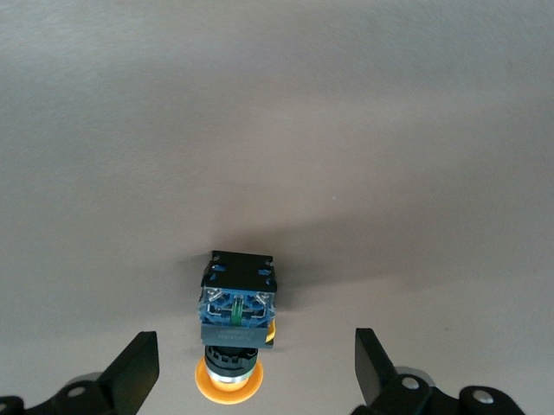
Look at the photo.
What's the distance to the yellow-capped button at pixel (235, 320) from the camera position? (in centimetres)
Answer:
15.6 centimetres.
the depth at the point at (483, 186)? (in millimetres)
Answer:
I'd say 163 millimetres.
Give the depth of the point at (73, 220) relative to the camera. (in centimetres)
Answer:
That's 15.7 centimetres.
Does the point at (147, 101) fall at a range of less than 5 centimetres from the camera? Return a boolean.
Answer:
false
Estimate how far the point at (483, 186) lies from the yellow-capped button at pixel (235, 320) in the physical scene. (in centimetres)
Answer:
That's roughly 13.6 centimetres.
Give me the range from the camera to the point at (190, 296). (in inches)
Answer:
It's 7.3 inches away.
